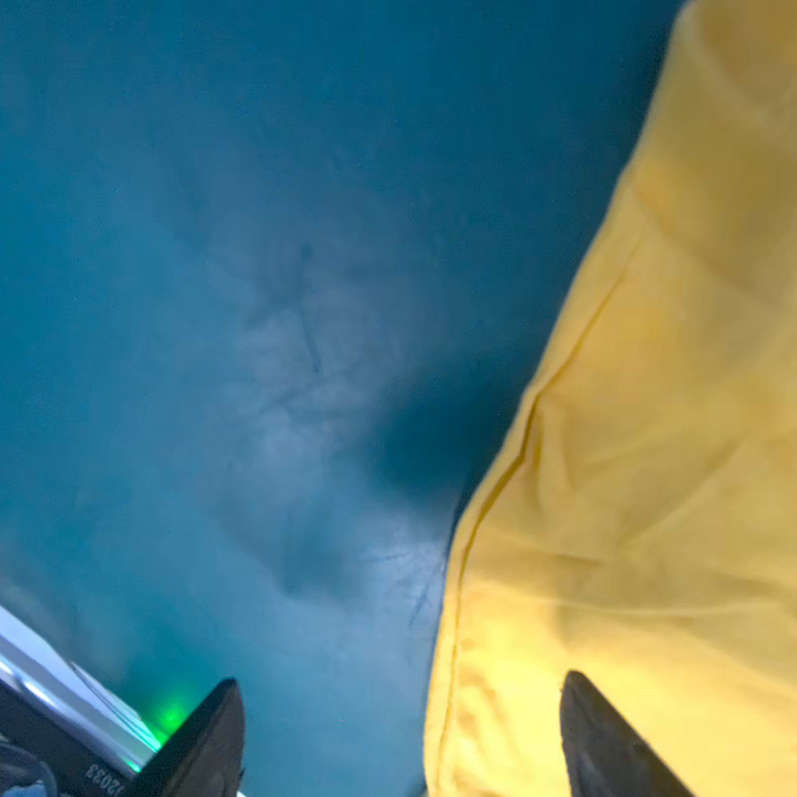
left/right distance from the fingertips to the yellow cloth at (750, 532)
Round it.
right: 0.07 metres
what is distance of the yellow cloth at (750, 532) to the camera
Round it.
about 0.09 metres
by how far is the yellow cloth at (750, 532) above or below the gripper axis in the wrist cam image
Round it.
up: 0.03 metres
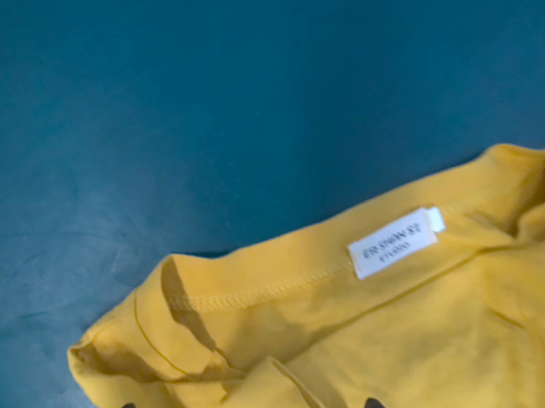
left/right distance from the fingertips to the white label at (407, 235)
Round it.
right: 0.07 metres
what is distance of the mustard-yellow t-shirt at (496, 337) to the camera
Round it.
about 0.13 metres
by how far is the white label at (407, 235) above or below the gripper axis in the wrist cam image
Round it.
up: 0.03 metres
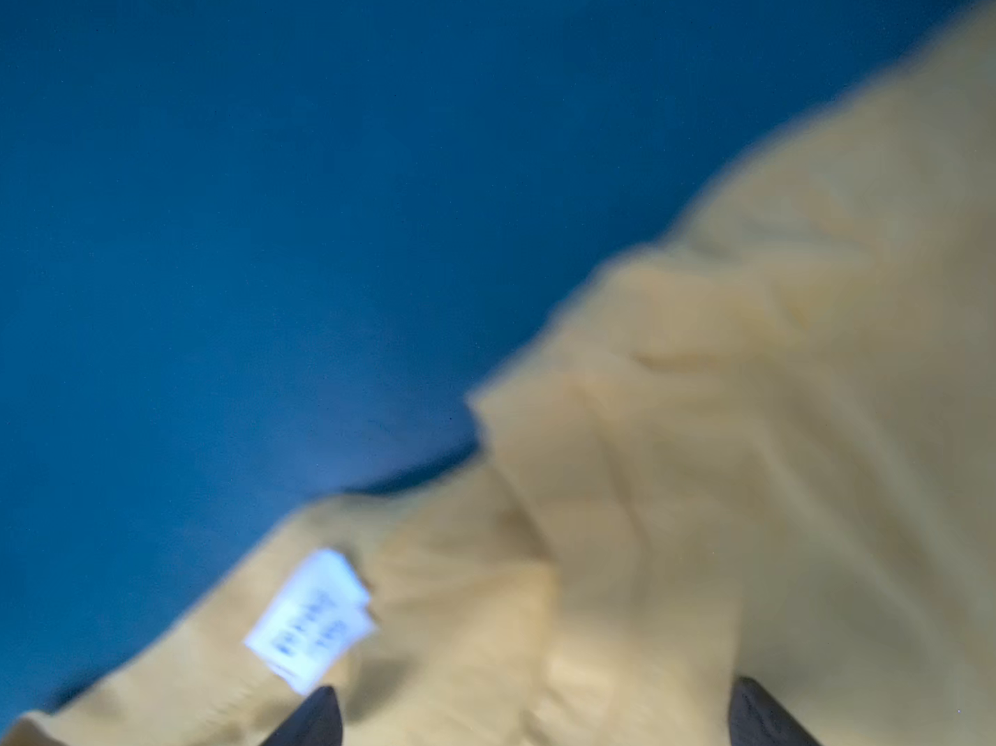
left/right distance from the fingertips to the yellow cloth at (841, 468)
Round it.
right: 0.05 metres
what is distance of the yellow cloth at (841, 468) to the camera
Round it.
about 0.08 metres
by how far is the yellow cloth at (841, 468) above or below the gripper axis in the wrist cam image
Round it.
up: 0.04 metres
